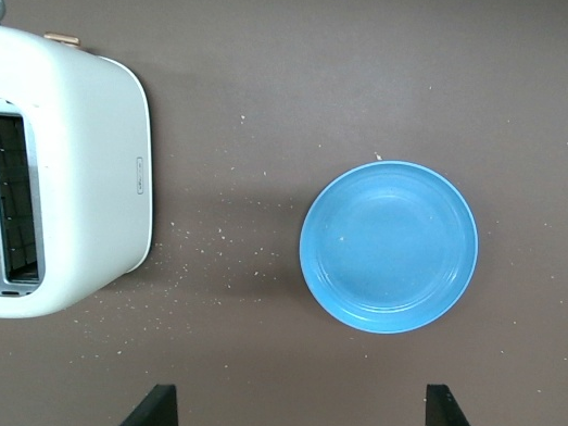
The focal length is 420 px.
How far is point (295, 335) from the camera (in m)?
0.517
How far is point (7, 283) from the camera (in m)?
0.329
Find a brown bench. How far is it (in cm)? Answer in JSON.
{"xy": [412, 55], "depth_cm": 45.0}
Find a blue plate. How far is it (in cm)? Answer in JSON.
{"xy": [388, 246], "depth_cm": 48.6}
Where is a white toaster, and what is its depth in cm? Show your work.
Pixel: (81, 180)
Opposite edges: (65, 44), (65, 307)
Apparent size = 307 - 44 = 263 px
Physical size: about 21.0 cm
Distance = focal length * physical size / apparent size = 420 * 21.0 / 263 = 33.5 cm
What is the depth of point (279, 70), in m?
0.450
